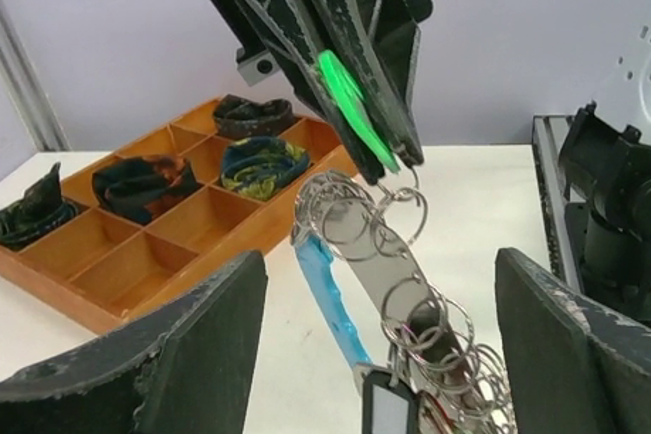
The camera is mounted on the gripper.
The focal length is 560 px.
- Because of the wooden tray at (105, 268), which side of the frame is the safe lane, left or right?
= right
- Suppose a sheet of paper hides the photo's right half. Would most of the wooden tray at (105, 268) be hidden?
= no
